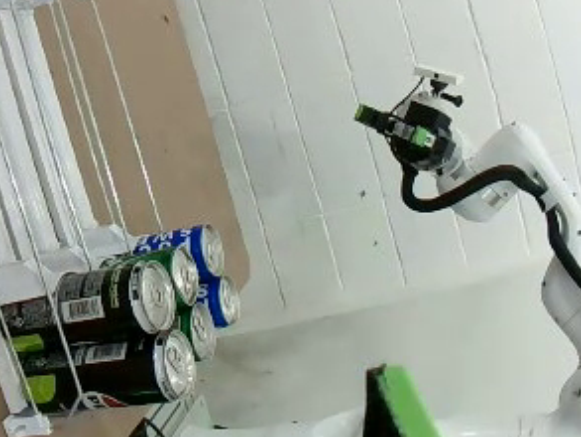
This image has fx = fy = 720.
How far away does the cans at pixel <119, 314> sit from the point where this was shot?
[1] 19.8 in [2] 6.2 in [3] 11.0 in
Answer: 1
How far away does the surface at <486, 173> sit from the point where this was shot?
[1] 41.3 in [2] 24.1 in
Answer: 1
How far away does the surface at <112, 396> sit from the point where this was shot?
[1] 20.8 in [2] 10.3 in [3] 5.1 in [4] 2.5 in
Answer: 1
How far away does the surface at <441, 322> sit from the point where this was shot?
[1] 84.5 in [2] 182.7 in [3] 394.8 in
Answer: 1
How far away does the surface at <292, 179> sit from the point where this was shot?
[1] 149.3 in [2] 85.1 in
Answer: 2
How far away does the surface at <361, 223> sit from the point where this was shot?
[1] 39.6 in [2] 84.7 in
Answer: 2
